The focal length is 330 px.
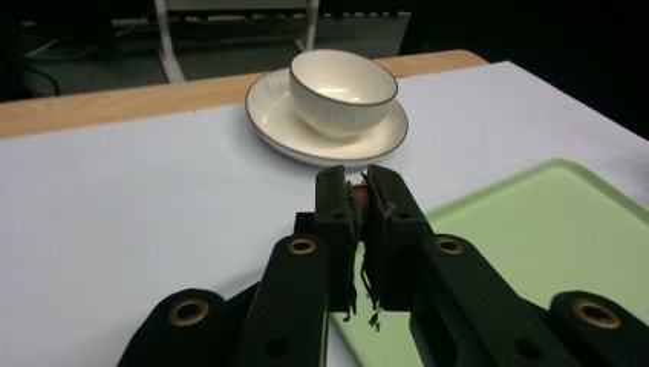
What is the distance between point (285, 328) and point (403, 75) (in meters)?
0.58

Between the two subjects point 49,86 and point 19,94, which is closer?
point 19,94

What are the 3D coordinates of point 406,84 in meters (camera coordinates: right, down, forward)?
(0.125, -0.152, 0.510)

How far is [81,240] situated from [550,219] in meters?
0.43

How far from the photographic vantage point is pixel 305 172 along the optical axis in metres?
0.34

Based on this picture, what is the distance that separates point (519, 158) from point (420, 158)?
0.471ft

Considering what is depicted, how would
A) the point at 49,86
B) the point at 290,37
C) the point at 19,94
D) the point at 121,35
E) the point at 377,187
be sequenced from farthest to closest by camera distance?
1. the point at 290,37
2. the point at 121,35
3. the point at 49,86
4. the point at 19,94
5. the point at 377,187

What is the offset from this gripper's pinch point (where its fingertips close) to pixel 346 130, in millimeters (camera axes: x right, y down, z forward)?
(13, -61, 222)

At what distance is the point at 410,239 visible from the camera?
0.265ft

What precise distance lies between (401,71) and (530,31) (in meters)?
0.82

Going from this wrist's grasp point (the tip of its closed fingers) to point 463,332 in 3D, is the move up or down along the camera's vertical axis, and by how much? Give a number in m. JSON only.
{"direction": "down", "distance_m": 0.017}

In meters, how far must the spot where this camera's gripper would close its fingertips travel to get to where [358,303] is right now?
0.15

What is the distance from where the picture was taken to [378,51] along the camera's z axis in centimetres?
213.1

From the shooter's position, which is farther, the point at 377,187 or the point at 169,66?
the point at 169,66

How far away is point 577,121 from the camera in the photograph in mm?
524

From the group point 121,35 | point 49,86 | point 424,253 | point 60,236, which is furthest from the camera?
point 121,35

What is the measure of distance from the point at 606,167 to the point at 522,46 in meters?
0.89

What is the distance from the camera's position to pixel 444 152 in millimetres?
404

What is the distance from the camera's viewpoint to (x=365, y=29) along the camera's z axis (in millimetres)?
2346

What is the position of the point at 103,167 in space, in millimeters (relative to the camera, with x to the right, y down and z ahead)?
(-202, -15, 301)

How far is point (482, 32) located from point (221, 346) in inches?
60.87

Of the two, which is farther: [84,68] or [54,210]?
[84,68]

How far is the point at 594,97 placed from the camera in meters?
0.93

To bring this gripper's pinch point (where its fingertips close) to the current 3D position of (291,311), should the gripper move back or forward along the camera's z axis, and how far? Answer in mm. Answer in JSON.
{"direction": "back", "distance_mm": 58}

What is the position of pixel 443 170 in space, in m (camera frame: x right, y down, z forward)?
(0.135, -0.015, 0.378)

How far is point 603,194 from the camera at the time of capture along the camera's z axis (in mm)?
391

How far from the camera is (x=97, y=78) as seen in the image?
1.46m
